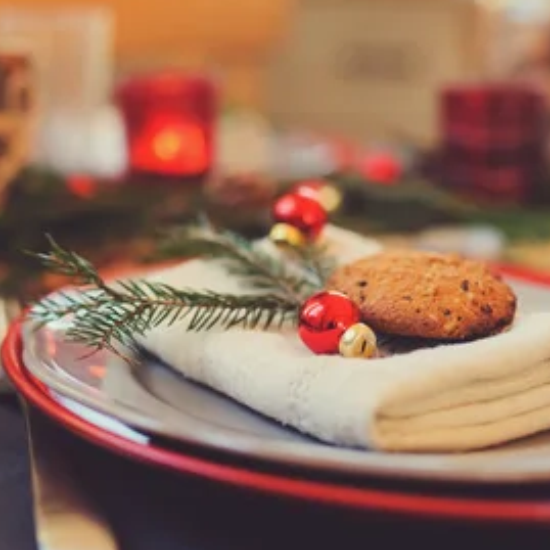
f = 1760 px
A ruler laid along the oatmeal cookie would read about 6.4 cm.
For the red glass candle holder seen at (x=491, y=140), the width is 7.4 cm.
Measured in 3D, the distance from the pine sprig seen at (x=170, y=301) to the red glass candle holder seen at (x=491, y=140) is 53.3 cm.
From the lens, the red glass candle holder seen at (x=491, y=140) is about 111.2 cm away.
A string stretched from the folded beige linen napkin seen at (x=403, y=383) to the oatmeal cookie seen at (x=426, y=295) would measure 6.8 cm.
